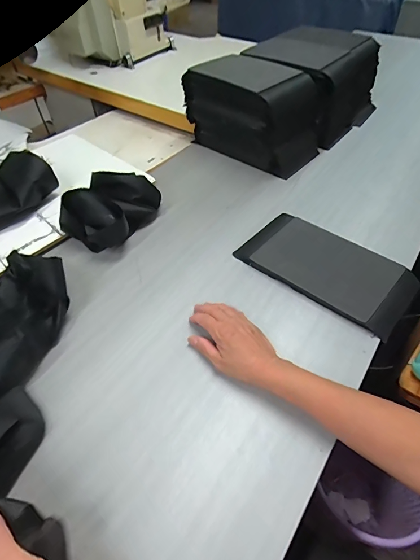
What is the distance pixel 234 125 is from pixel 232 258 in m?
0.341

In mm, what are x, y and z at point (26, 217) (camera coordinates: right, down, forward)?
(-367, -126, 724)

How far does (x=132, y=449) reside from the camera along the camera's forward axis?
0.460 meters

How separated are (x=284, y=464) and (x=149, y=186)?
53.0 centimetres

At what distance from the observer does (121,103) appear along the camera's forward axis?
1.097 meters

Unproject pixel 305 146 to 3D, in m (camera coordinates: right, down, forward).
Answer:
(0.225, -0.314, 0.853)

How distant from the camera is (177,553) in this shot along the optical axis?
1.250ft

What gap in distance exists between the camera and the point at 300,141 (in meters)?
0.827

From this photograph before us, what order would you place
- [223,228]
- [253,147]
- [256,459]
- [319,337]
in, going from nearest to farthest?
[256,459] < [319,337] < [223,228] < [253,147]

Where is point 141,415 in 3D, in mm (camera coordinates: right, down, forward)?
(-92, 183, 489)

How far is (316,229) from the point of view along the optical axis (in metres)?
0.667

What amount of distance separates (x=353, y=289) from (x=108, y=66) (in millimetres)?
1102

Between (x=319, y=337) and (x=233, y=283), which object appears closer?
(x=319, y=337)

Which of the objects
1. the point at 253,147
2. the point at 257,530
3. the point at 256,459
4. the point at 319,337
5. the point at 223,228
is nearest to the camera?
the point at 257,530

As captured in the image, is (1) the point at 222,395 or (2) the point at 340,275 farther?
(2) the point at 340,275

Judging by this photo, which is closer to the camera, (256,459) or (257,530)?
(257,530)

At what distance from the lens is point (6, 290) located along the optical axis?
0.590 meters

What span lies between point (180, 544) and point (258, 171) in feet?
2.434

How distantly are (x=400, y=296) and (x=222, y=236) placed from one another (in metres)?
0.324

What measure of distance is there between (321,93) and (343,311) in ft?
1.722

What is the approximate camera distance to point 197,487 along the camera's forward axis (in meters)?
0.420

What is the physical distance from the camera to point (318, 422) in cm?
43.7

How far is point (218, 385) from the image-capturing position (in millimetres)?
498
